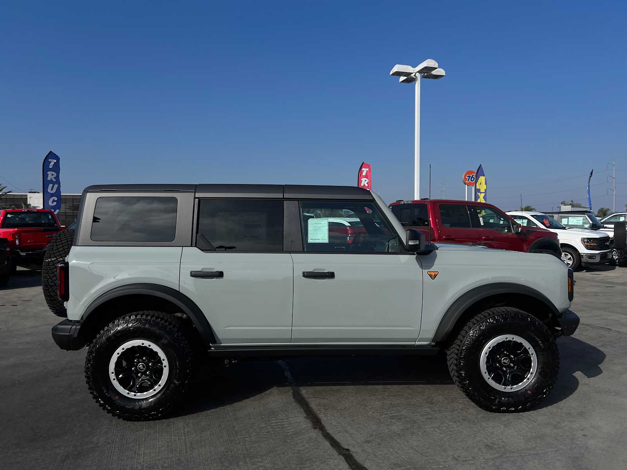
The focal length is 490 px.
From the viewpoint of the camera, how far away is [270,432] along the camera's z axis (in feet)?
12.2

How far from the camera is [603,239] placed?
14586mm

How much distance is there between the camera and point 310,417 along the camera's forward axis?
4.00m

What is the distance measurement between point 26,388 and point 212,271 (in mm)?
2393

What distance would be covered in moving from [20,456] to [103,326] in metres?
1.16

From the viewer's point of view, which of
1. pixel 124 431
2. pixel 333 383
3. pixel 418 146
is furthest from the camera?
pixel 418 146

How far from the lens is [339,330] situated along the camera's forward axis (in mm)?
4078

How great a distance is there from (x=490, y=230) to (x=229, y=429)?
8372 millimetres

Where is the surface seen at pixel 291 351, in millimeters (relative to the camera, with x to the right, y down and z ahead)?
(-181, 973, 4102)

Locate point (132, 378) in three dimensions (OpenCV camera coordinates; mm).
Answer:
(-1464, 1163, 3990)

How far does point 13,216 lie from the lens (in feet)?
46.4

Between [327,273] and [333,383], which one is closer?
[327,273]

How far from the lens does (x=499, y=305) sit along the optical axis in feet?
14.4

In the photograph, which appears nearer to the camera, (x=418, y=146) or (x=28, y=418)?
(x=28, y=418)

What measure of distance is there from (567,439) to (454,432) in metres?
0.80

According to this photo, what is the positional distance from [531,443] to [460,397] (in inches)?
37.3

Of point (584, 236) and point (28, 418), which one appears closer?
point (28, 418)

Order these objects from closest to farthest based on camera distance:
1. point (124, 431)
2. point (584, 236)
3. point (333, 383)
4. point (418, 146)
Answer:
1. point (124, 431)
2. point (333, 383)
3. point (584, 236)
4. point (418, 146)

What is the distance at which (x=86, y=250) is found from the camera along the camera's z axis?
13.3 ft

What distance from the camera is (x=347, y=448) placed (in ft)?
11.3

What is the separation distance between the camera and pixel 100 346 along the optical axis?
12.8 ft

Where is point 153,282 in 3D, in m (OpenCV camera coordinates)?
(-1.30, 0.38, 4.00)

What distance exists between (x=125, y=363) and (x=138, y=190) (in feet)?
4.73
